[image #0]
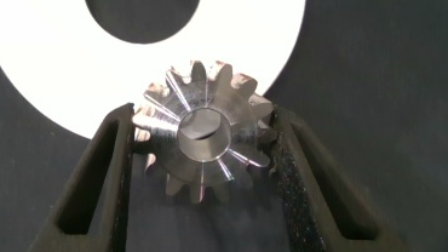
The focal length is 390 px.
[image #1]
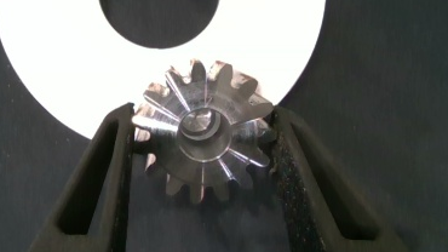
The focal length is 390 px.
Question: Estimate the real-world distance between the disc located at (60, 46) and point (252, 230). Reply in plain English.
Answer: The estimated distance from point (252, 230) to the disc located at (60, 46) is 0.116 m.

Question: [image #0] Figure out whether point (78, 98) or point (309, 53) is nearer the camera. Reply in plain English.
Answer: Of point (309, 53) and point (78, 98), the shallower in depth is point (78, 98).

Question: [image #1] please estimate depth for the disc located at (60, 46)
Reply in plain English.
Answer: Along the camera's viewing axis, the disc located at (60, 46) is 0.154 m out.

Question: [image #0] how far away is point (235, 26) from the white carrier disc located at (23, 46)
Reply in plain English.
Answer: distance from the white carrier disc located at (23, 46) to point (235, 26) is roughly 0.089 m

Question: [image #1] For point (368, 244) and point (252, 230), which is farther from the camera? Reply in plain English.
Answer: As for point (368, 244) and point (252, 230), the farther away is point (252, 230).

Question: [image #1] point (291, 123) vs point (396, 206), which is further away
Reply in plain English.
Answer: Checking point (291, 123) against point (396, 206), the farther from the camera turns out to be point (396, 206).

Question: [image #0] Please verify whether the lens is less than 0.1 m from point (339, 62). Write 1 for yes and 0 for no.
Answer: 0

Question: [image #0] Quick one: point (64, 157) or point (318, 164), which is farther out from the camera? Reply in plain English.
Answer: Of the pair point (318, 164) and point (64, 157), the one farther out is point (64, 157).

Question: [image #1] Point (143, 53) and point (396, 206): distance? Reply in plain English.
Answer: A straight line from point (143, 53) to point (396, 206) would be 0.133 m long.

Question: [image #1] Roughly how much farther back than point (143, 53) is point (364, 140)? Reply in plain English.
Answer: The camera's distance to point (364, 140) is greater than its distance to point (143, 53) by 0.027 m.

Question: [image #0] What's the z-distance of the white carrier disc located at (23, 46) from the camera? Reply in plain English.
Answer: In camera coordinates, the white carrier disc located at (23, 46) has a depth of 0.153 m.

